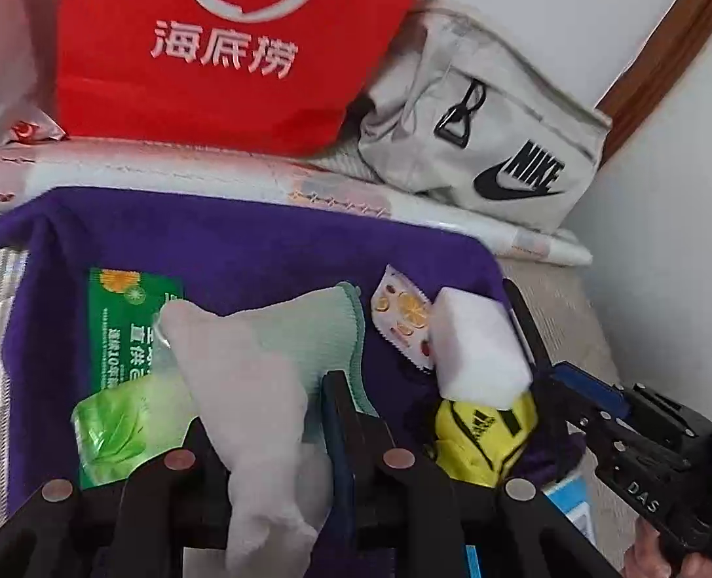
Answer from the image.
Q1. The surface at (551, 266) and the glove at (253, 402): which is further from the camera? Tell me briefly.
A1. the surface at (551, 266)

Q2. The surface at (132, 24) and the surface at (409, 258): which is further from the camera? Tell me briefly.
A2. the surface at (409, 258)

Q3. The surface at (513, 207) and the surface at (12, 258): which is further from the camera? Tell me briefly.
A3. the surface at (513, 207)

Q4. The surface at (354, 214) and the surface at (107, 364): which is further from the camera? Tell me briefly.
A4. the surface at (354, 214)

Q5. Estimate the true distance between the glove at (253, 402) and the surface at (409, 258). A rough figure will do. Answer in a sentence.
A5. That's roughly 22 cm.

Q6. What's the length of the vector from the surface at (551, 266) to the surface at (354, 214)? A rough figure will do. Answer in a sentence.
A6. I'd say 34 cm.

